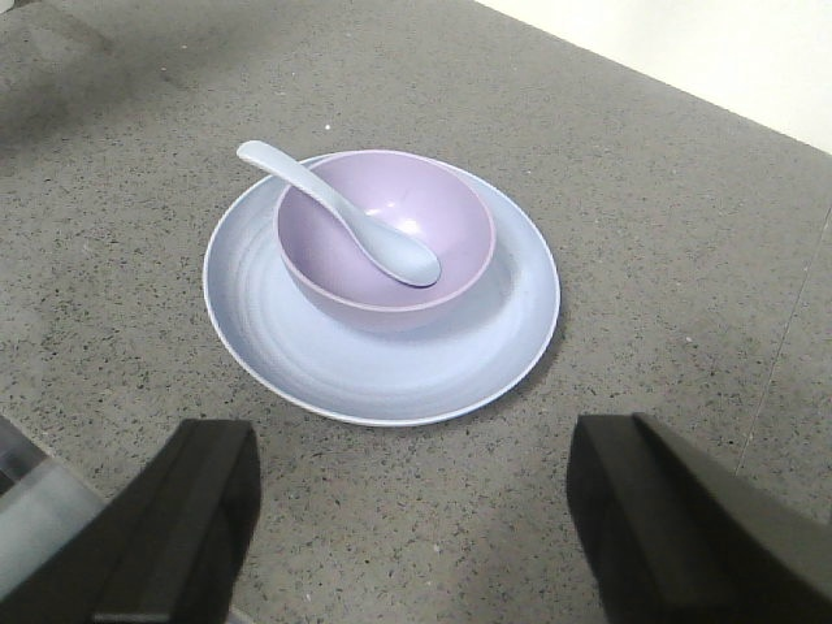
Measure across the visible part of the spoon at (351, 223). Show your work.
Physical span ≈ 14.9 cm
Edge pixels: (238, 150), (438, 280)
Apparent span = √((438 − 238)² + (280 − 150)²) = 239 px
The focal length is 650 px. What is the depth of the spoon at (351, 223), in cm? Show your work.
Depth = focal length × physical span / apparent span = 650 × 14.9 / 239 = 40.5 cm
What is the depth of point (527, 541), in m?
0.337
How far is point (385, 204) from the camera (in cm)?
44.7
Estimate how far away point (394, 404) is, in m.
0.367
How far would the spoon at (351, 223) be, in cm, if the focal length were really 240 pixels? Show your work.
Depth = focal length × physical span / apparent span = 240 × 14.9 / 239 = 15.0 cm
